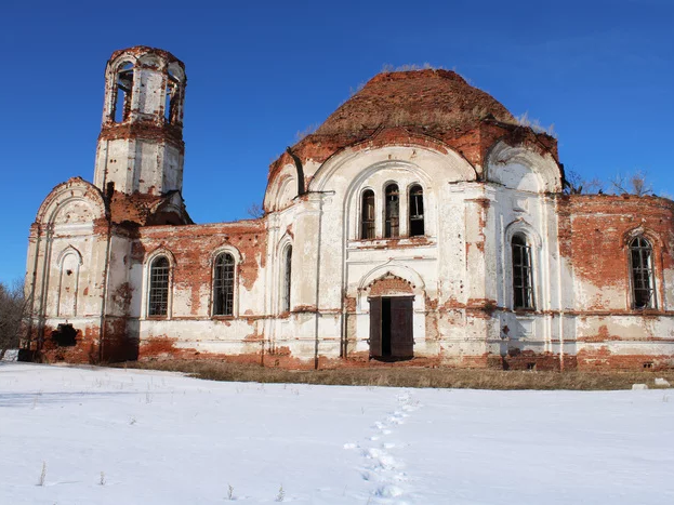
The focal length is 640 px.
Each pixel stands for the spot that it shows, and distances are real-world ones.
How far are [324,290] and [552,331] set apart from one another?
258 inches

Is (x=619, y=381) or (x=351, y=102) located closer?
(x=619, y=381)

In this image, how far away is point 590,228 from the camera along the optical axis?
18816mm

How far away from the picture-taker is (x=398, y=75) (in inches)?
857

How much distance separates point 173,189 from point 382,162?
9.97 meters

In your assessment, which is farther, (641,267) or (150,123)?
(150,123)

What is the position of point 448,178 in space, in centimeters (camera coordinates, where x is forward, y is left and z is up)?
(1808, -313, 207)

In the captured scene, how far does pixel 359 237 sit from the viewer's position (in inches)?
738

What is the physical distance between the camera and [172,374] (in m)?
16.4

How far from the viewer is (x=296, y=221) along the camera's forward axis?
64.0 ft

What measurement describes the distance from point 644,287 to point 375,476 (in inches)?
654

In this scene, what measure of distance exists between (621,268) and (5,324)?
1933 centimetres

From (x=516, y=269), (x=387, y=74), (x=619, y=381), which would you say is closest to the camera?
(x=619, y=381)

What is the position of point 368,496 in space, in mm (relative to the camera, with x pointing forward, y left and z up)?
(3981, -194, -1512)

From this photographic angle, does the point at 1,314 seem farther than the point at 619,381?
Yes

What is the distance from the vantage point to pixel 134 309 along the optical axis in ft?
74.7

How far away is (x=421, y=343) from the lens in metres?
17.5

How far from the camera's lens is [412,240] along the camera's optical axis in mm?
18066

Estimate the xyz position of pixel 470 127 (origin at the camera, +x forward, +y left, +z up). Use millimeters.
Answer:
(18134, -3751, 3537)

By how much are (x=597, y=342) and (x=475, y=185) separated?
18.6 ft

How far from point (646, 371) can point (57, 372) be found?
15579 mm

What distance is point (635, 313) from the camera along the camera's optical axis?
1825 centimetres

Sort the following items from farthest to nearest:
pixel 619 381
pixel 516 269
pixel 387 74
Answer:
pixel 387 74
pixel 516 269
pixel 619 381
